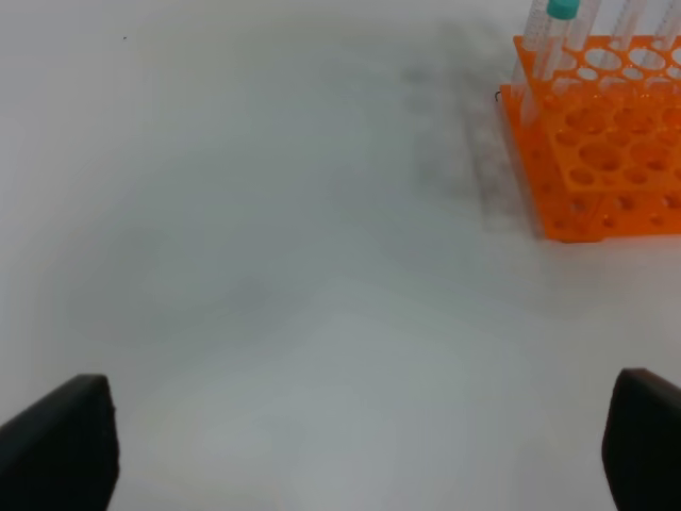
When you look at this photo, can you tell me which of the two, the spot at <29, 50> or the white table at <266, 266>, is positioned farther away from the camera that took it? The spot at <29, 50>
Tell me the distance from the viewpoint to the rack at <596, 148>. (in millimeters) 421 mm
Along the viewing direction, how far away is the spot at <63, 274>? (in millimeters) 410 mm
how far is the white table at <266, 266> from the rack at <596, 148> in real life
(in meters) 0.227 m
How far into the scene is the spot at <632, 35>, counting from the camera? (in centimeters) 46.3 cm
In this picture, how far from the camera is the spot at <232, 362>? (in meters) 0.377 m
